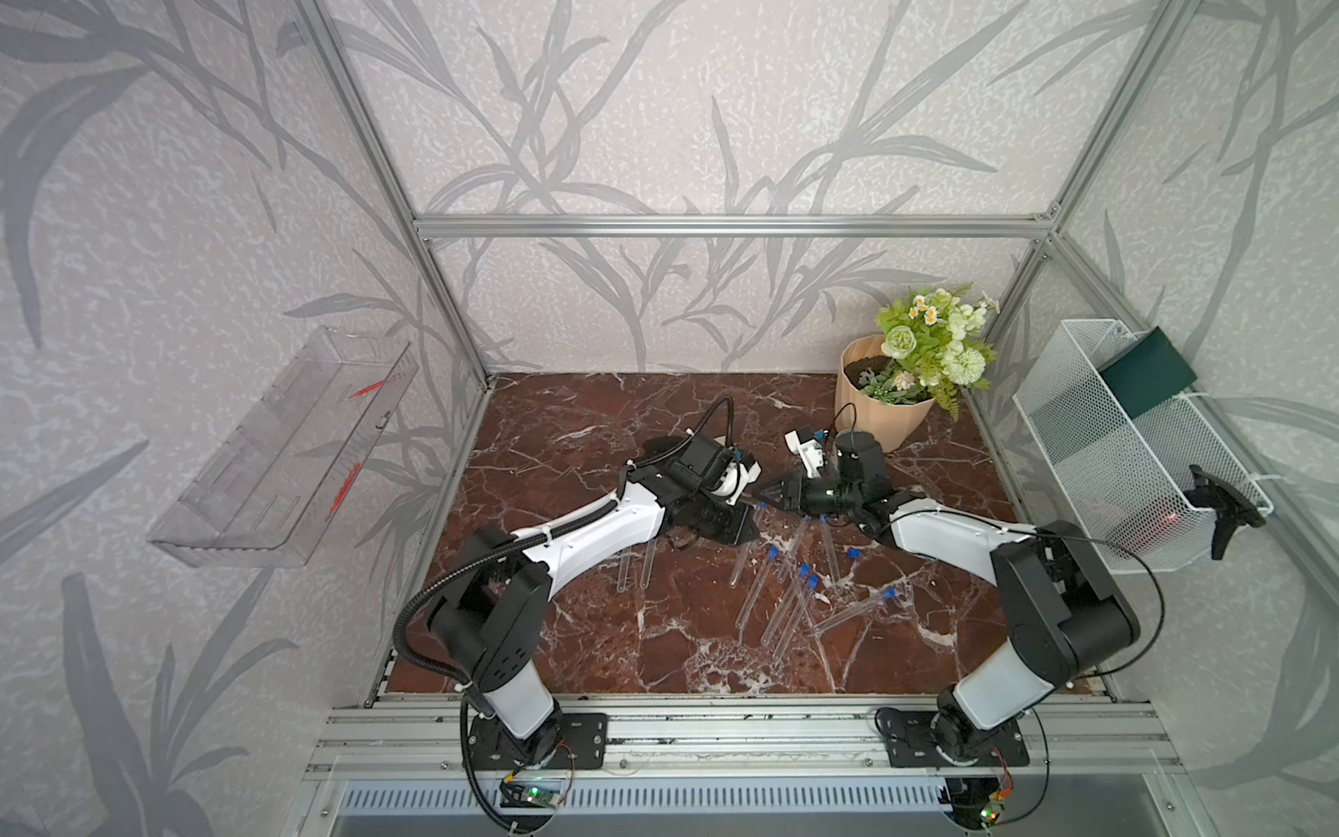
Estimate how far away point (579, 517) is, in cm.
54.3
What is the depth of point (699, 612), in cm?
87.8
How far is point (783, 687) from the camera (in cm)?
80.0
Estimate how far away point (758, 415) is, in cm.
115.6
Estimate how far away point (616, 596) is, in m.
0.892
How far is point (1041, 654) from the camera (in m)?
0.470
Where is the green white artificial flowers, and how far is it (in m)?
(925, 362), 0.882 m
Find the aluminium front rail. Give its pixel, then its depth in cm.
(787, 739), 76.6 cm
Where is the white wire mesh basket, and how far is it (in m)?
(1072, 415), 0.992 m
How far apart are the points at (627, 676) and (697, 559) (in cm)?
22.3
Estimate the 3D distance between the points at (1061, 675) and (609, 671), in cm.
61.5
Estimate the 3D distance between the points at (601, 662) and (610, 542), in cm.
37.7
